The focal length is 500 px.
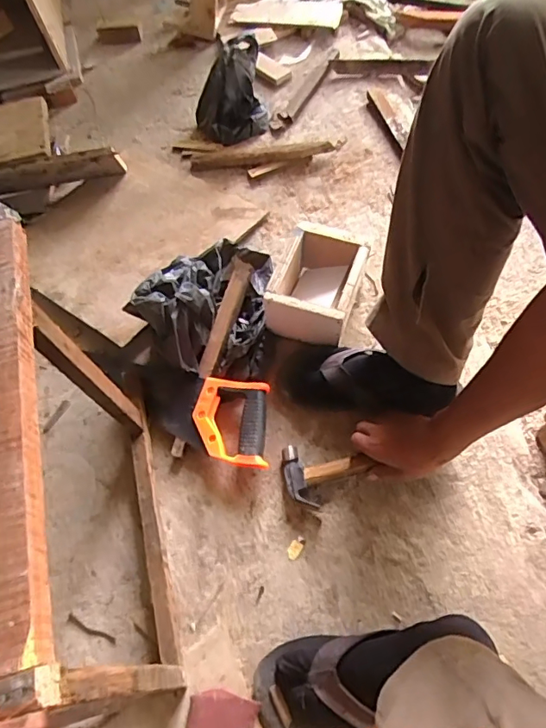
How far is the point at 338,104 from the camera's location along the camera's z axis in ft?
3.582

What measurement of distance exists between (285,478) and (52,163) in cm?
73.5

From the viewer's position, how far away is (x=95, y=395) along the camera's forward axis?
0.607m

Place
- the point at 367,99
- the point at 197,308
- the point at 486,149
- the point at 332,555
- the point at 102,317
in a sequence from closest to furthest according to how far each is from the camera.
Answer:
the point at 486,149, the point at 332,555, the point at 197,308, the point at 102,317, the point at 367,99

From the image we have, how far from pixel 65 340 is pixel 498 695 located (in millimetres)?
496

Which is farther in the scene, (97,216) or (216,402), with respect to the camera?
(97,216)

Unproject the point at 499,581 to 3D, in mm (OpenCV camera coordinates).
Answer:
(281, 268, 628)

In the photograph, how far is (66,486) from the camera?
741mm

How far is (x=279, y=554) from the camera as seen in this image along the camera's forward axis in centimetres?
67.3

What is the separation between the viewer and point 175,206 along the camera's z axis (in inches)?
38.36

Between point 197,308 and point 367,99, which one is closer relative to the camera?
point 197,308

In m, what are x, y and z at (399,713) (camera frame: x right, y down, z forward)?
(0.108, 0.295, 0.440)

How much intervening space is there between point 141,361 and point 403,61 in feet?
3.103

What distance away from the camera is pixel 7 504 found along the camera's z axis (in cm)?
36.6

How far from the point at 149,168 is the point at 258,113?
26.2cm

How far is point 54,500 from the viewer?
2.408 ft

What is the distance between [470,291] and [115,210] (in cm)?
70.5

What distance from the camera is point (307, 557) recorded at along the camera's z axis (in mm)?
668

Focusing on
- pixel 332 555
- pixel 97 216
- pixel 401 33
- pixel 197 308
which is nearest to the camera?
pixel 332 555

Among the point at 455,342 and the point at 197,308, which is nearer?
the point at 455,342

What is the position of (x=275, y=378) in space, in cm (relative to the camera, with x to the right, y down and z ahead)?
(0.5, 2.0, 76.4)

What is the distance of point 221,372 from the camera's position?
0.773 m

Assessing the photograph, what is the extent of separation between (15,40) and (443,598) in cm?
148.5
